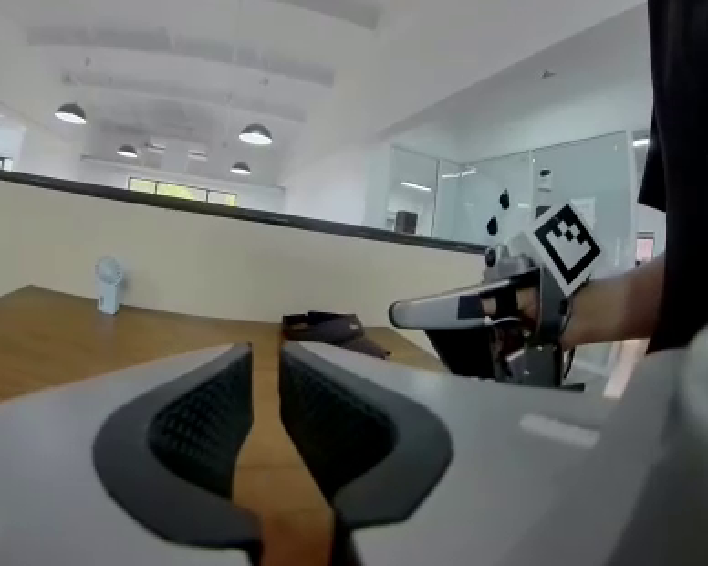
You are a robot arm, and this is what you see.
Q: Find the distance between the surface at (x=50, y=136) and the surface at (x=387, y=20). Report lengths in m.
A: approx 6.33 m
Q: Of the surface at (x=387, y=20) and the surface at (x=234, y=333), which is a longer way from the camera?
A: The surface at (x=387, y=20), by depth.
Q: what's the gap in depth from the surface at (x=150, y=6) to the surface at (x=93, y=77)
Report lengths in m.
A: Something like 0.82 m.
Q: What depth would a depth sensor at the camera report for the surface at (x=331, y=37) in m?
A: It's about 2.75 m away.
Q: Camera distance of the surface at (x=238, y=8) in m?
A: I'd estimate 2.01 m.
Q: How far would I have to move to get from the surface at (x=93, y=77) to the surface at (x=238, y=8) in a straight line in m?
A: About 3.23 m apart.
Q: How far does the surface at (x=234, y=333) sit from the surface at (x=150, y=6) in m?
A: ~4.15 m
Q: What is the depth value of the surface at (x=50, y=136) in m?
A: It's about 2.63 m away.
